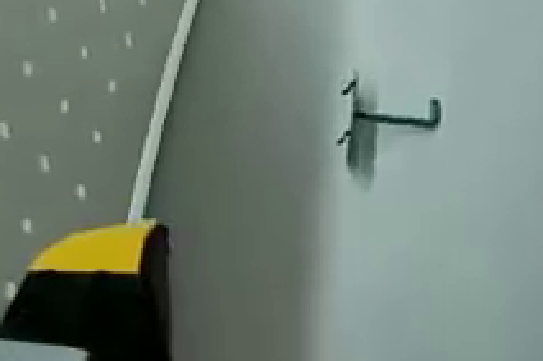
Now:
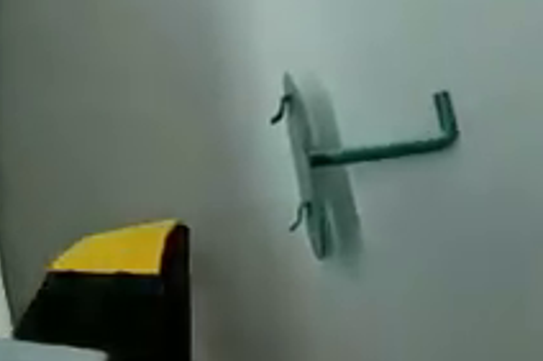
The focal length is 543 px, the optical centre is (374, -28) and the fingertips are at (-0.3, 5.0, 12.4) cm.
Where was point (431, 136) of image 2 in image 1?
[425, 118]
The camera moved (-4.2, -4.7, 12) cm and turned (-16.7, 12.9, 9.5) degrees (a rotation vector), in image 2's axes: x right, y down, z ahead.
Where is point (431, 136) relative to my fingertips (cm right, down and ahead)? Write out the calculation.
Match in image 1: (425, 118)
Lens distortion: small
Without the rotation = (425, 118) rotated by (16.7, -12.9, -9.5) degrees = (312, -43)
Shift in y = -43 - 136 = -179 px
Pixels from centre = -43 - (-28) = -15 px
Depth = (focal length × move down - pixels from centre × move ahead) / shift = (543 × (-4.7) - (-15) × 12) / (-179) = (-2552.1 - (-180)) / (-179) = -2372.1 / (-179) = 13.3 cm
Right of the camera = (x - centre x) × depth / focal length = (431 - 374) × 13.3 / 543 = 1.4 cm
Down from the camera = (y - centre y) × depth / focal length = (136 - (-28)) × 13.3 / 543 = 4.0 cm
From the fingertips = (right, down, depth) - fingertips = (1.4, 4.0, 13.3) - (-0.3, 5.0, 12.4) = (1.7, -1.0, 0.9) cm
Between the fingers? maybe
